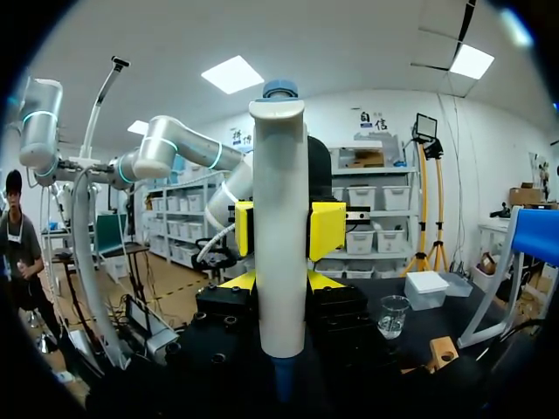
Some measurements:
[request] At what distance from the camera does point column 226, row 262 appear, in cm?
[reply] Around 173.8 cm.
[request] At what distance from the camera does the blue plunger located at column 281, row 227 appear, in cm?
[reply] Around 7.6 cm.
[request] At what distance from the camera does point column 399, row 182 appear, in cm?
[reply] Around 187.7 cm.
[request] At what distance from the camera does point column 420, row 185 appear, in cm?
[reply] Around 136.7 cm.
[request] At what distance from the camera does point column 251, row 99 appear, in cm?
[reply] Around 251.8 cm.
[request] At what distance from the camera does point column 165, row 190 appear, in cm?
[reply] Around 282.7 cm.
